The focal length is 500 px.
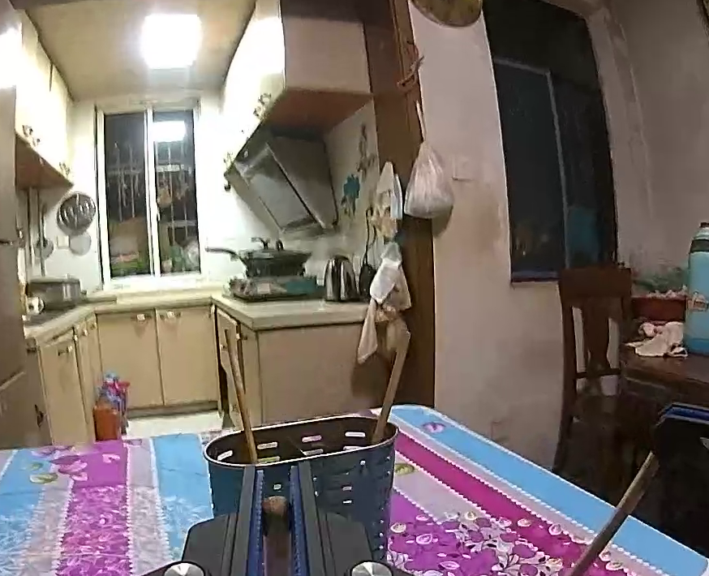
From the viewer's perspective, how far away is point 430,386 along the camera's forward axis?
1.753 m

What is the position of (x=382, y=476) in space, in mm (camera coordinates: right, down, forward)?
(24, 142, 363)

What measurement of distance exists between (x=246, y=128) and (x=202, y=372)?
1.596 metres

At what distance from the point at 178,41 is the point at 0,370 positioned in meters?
2.313

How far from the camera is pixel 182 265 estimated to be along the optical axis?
362.0 cm

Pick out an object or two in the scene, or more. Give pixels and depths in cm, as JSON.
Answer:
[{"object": "blue perforated utensil holder", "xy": [352, 489], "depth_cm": 34.7}, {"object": "flowered tablecloth", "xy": [81, 525], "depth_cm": 44.0}, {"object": "chair", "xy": [592, 338], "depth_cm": 198.6}]

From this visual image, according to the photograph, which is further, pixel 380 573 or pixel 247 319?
pixel 247 319

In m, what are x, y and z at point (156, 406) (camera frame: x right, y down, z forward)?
(-1.296, 0.771, 3.053)

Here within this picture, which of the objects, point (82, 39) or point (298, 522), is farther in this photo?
point (82, 39)

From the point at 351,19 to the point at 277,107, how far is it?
1.654ft

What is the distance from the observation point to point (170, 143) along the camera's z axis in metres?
3.541

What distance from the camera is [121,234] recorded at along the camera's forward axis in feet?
11.229

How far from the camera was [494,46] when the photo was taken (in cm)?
192.0

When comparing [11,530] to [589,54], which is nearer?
[11,530]

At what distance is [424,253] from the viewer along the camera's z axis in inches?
67.93

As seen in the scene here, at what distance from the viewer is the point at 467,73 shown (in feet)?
5.812

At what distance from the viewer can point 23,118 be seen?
183.5cm

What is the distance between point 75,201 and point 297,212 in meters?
1.725
